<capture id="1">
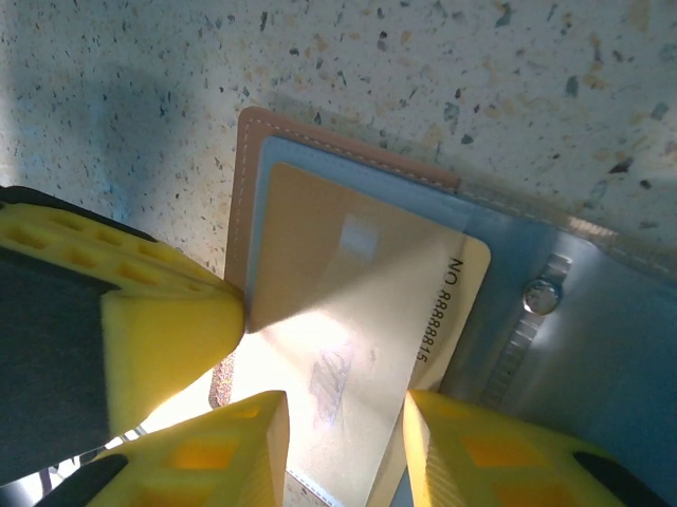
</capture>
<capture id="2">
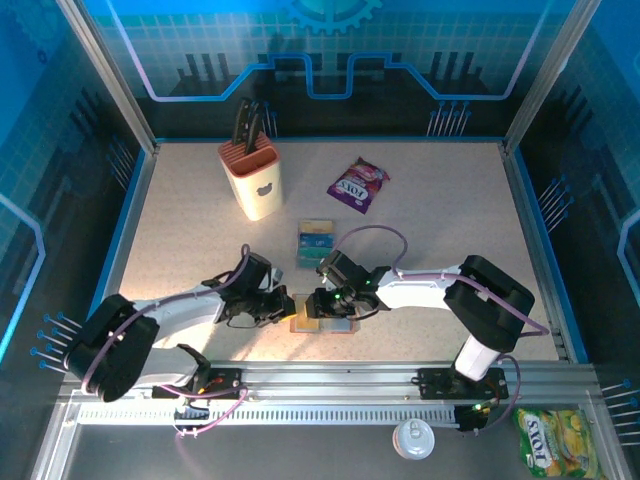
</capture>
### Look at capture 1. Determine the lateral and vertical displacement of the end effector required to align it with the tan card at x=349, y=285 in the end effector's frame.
Right: 1mm / up: 23mm.

